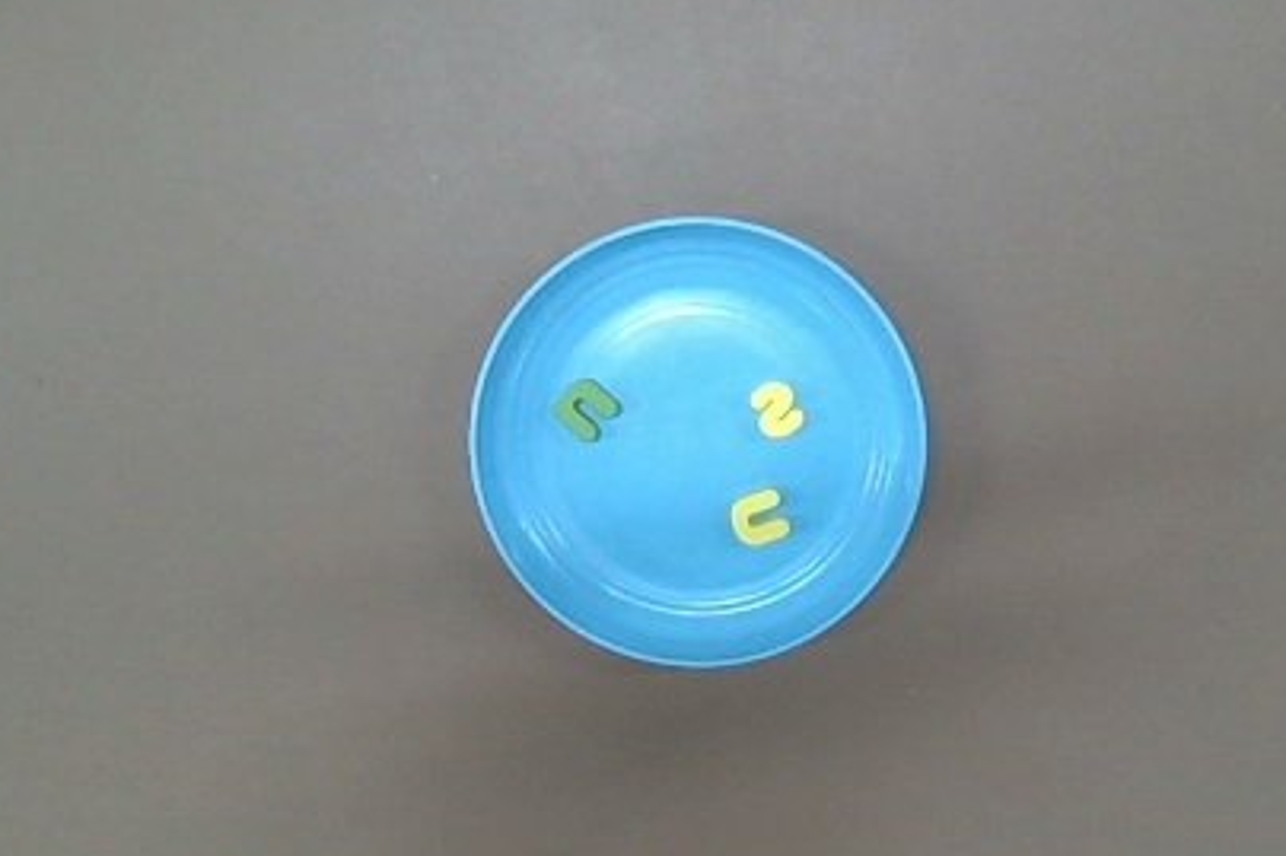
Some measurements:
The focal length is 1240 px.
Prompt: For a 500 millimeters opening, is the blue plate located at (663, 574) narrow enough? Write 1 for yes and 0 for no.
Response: 1

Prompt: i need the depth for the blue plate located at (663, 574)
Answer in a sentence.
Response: The camera's distance to the blue plate located at (663, 574) comes out to 559 millimeters.

